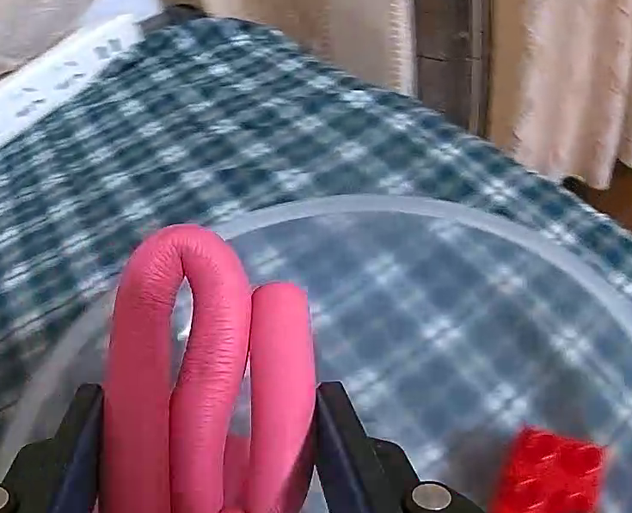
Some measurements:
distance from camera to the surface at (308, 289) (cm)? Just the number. 22.6
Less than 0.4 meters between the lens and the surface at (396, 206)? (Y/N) Y
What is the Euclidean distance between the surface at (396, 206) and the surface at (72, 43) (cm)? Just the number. 32.4
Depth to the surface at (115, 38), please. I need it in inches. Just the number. 16.0
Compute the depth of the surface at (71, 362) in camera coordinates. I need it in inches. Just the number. 6.8
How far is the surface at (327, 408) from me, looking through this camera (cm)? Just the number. 10.7
